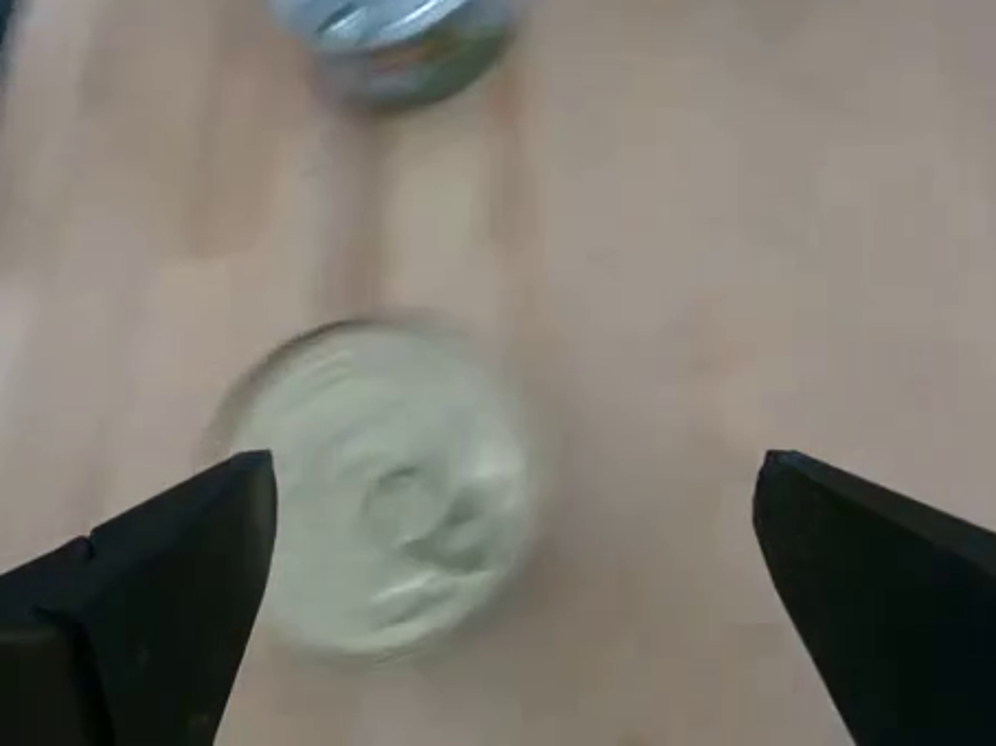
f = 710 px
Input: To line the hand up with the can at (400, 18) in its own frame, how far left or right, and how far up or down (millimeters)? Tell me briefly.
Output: Shift 25 mm to the left and 77 mm up.
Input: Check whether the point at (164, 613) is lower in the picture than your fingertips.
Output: Yes.
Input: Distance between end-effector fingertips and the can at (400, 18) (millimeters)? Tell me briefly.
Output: About 178 mm.
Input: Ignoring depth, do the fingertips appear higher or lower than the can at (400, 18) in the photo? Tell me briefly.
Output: In the photo, the fingertips appear lower than the can at (400, 18).
